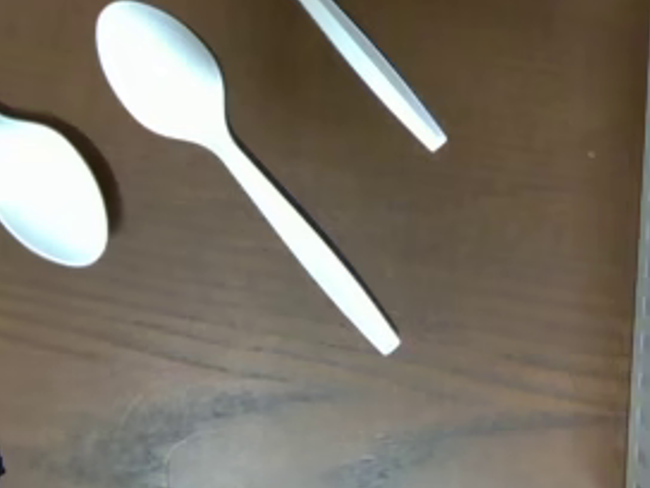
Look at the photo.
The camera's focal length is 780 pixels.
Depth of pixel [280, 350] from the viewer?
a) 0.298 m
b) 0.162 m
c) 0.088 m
a
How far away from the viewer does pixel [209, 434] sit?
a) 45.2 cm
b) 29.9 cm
b
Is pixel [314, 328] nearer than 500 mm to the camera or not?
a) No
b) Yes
b
